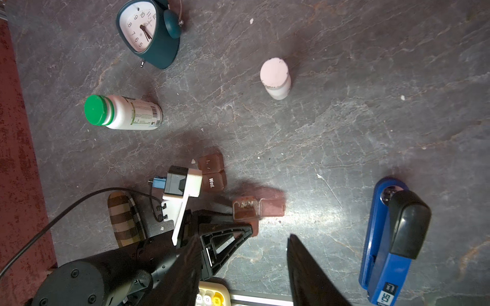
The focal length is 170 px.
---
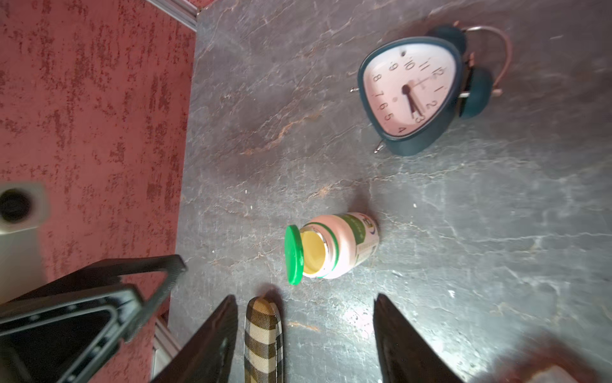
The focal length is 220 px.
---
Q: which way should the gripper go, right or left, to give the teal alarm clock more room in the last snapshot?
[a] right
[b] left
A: b
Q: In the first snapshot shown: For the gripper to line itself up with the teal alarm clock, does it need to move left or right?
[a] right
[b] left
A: b
